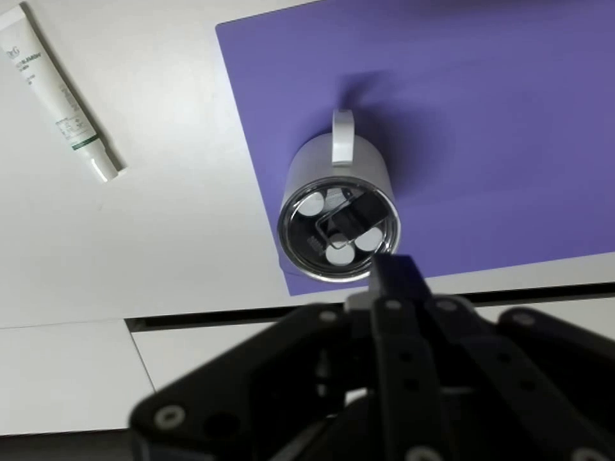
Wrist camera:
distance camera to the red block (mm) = Not found.
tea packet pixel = Not in view.
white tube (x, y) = (50, 93)
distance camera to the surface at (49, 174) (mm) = 423
